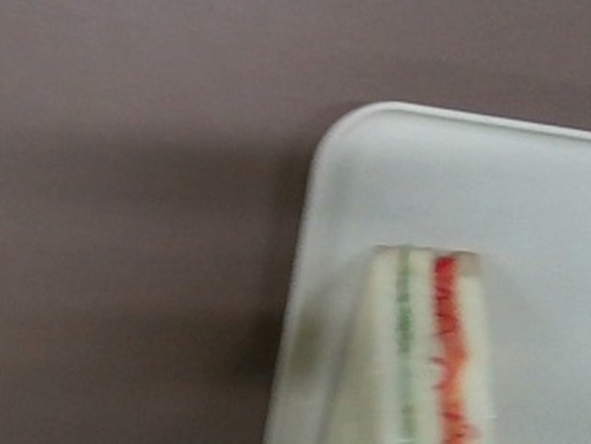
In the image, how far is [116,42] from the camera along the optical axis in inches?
12.99

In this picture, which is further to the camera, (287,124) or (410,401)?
(287,124)

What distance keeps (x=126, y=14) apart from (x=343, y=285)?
6.14 inches

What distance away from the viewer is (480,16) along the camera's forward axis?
34.4 centimetres

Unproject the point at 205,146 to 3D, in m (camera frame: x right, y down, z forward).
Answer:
(-0.040, -0.034, 0.345)

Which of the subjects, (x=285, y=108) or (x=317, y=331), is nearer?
(x=285, y=108)

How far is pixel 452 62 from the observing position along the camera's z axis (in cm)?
34.7

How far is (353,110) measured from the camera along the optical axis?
347 mm

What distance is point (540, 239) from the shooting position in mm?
369

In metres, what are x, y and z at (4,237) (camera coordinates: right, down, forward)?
(-0.133, 0.007, 0.344)

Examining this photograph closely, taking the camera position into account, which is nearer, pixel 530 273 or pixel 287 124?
pixel 287 124

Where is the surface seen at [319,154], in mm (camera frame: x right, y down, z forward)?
(10, -30, 344)

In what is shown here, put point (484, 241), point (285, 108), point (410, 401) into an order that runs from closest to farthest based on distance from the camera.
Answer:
point (410, 401) → point (285, 108) → point (484, 241)

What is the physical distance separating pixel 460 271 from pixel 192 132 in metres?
0.14

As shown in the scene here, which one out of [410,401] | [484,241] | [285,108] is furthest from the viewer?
[484,241]

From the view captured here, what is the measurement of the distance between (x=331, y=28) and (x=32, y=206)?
0.15 metres

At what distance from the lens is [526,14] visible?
0.35m

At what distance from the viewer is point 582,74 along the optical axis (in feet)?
1.16

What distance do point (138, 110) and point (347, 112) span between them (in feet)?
0.30

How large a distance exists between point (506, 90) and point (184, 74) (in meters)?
0.14

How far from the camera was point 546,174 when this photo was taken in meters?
0.36

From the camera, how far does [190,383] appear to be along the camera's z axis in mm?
370

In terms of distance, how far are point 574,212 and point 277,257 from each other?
140 mm
